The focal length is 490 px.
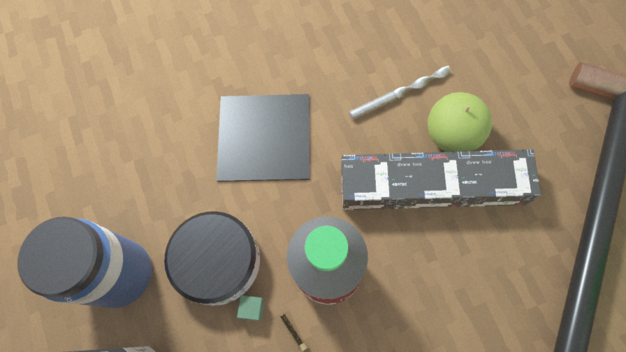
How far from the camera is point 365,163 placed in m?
0.466

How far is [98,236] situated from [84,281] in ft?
0.119

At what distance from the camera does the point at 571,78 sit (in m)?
0.522

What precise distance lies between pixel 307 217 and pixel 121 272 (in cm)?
17.9

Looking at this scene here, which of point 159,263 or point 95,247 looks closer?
point 95,247

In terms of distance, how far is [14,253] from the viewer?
49.2 centimetres

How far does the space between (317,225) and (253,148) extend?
0.540ft

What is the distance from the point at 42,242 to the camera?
37.3 centimetres

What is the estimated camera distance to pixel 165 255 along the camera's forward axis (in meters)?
0.452

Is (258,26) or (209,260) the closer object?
(209,260)

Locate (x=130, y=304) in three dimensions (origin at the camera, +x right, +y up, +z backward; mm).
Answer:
(-175, -123, -472)

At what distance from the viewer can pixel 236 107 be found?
20.78 inches

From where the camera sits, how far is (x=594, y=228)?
1.484ft

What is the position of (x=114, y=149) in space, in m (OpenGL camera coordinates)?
(-0.211, 0.028, -0.522)

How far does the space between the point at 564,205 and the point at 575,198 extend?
1.4cm

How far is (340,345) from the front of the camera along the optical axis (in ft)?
1.484

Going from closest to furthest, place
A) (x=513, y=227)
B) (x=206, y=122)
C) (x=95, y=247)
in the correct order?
(x=95, y=247) < (x=513, y=227) < (x=206, y=122)

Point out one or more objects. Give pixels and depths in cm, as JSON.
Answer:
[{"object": "bottle", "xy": [327, 260], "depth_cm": 33.9}, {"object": "tile", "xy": [264, 138], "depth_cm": 51.5}, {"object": "can", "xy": [212, 258], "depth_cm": 44.7}, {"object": "bolt", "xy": [295, 334], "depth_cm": 45.0}]
